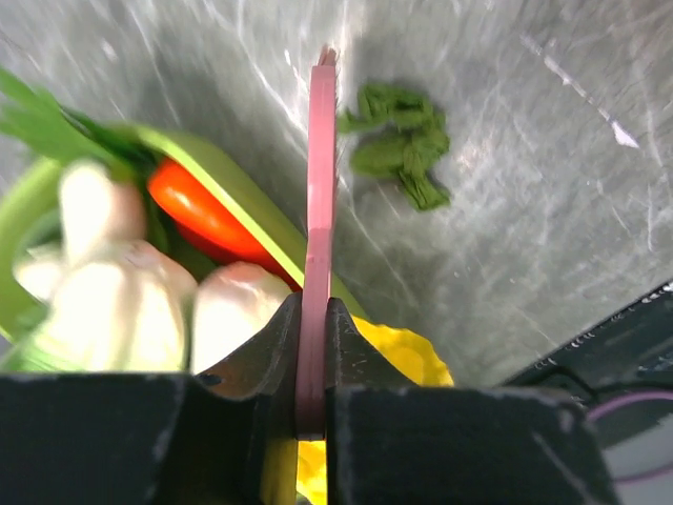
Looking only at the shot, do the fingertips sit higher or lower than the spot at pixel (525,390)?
higher

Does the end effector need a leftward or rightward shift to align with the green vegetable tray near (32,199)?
left

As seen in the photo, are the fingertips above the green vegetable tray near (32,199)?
no

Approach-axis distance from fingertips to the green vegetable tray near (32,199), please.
132 mm

